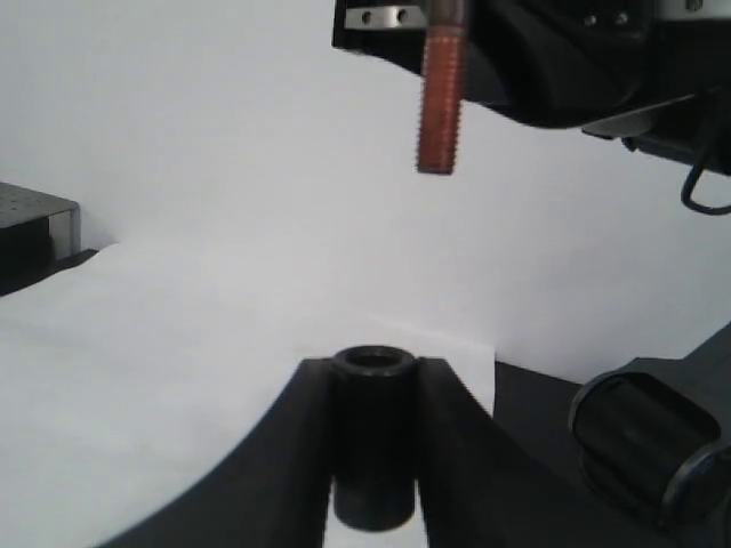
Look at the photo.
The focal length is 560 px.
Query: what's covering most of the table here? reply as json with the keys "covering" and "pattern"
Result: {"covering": "white sheet", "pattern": "plain"}
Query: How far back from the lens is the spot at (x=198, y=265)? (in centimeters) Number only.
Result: 81.5
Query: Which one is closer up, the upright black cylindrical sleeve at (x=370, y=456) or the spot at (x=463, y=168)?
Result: upright black cylindrical sleeve at (x=370, y=456)
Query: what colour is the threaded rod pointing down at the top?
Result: it's a reddish copper colour.
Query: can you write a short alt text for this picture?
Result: a robot gripper holds a dark cylinder upright while a threaded rod hangs down from above.
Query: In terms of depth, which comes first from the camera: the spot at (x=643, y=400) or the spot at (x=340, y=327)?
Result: spot at (x=643, y=400)
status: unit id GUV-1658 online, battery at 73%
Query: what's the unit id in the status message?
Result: the unit id is GUV-1658.
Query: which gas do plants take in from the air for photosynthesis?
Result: plants take in carbon dioxide.
